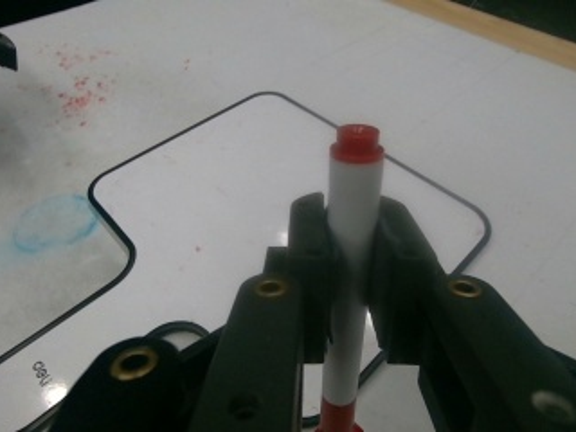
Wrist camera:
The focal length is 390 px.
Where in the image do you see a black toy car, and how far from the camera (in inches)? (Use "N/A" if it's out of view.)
N/A
Does the spot at 139,38 appear deeper in the image than the red-ended marker at 351,207? (Use "N/A" if it's out of view.)
Yes
